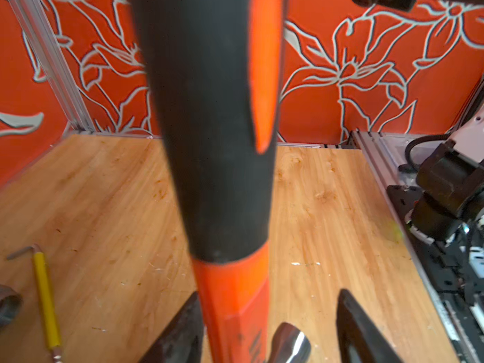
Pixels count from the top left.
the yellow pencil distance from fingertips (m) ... 0.400
